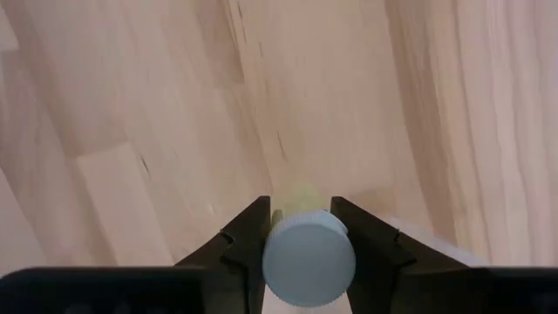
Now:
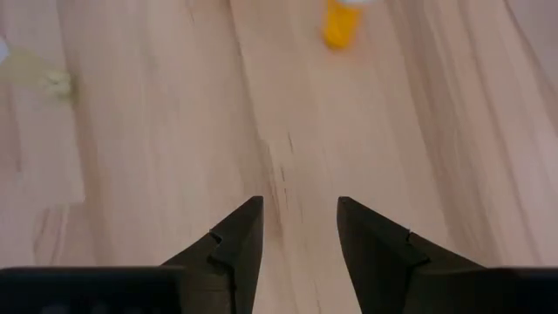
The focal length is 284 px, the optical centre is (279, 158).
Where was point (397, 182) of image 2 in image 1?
[353, 20]
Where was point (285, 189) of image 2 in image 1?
[244, 29]
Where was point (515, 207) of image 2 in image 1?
[456, 43]
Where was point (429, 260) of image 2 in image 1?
on the gripper
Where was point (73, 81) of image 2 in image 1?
out of view
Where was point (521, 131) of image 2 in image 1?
out of view
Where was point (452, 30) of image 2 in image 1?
out of view
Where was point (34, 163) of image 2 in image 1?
out of view
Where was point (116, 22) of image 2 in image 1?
out of view
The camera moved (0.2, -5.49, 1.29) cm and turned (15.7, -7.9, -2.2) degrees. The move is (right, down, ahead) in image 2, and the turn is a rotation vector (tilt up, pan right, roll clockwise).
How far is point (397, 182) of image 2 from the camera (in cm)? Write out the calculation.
In image 1: (353, 20)
Lens distortion: small
Corrected for the turn = (353, 20) rotated by (-15.7, 7.9, 2.2) degrees = (392, 106)
Parallax in y = 106 - 182 = -76 px
Pixels from centre = 106 - 158 = -52 px
Depth = (focal length · move down - pixels from centre · move ahead) / parallax = (284 · (-5.49) - (-52) · 1.29) / (-76) = (-1559.16 - (-67.08)) / (-76) = -1492.08 / (-76) = 19.6 cm
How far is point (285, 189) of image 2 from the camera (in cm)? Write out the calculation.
In image 1: (244, 29)
Lens distortion: small
Corrected for the turn = (244, 29) rotated by (-15.7, 7.9, 2.2) degrees = (288, 115)
Parallax in y = 115 - 189 = -74 px
Pixels from centre = 115 - 158 = -43 px
Depth = (focal length · move down - pixels from centre · move ahead) / parallax = (284 · (-5.49) - (-43) · 1.29) / (-74) = (-1559.16 - (-55.47)) / (-74) = -1503.69 / (-74) = 20.3 cm
